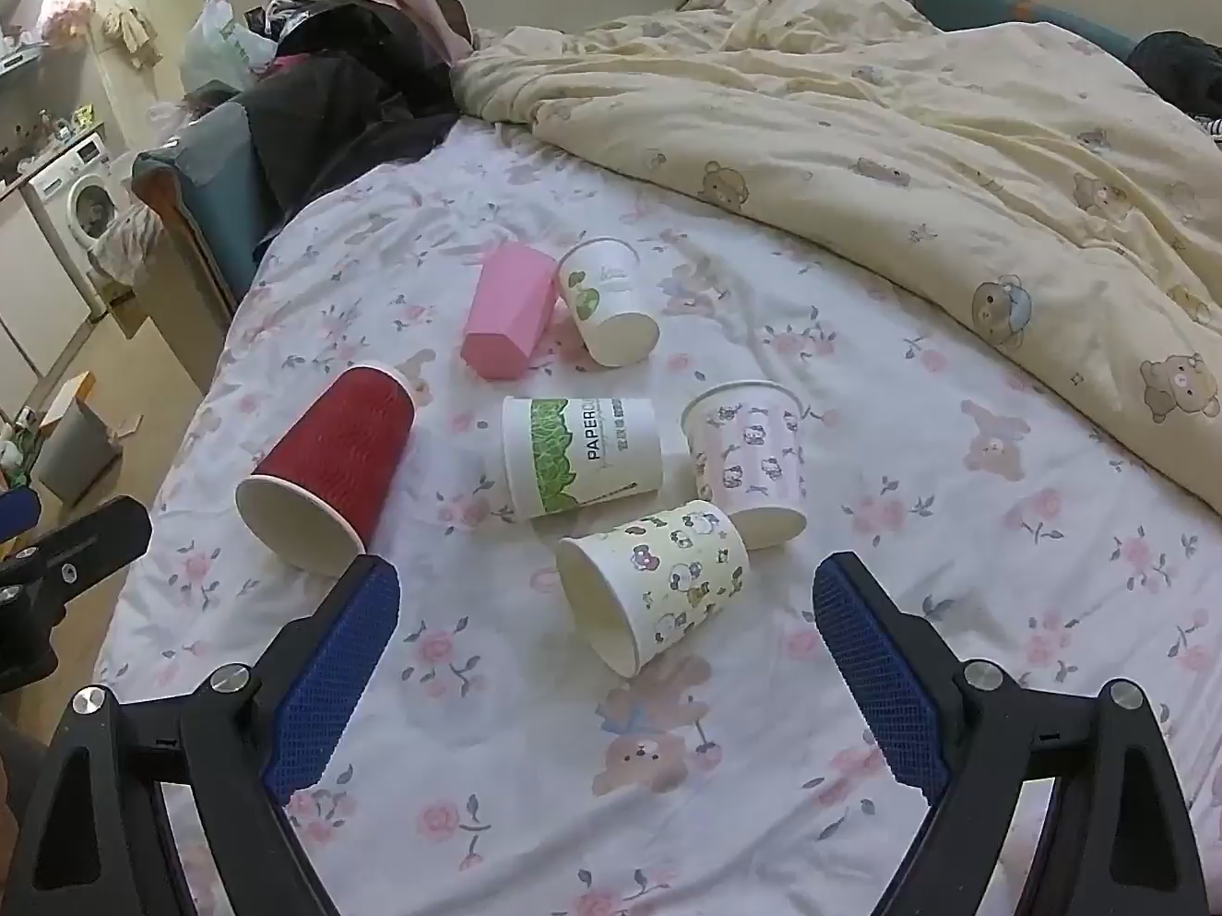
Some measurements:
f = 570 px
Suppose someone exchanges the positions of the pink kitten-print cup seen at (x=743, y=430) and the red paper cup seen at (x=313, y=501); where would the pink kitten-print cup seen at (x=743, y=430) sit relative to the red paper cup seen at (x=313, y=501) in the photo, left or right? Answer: left
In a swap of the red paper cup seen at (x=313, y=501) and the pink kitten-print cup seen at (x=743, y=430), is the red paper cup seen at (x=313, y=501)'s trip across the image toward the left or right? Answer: right
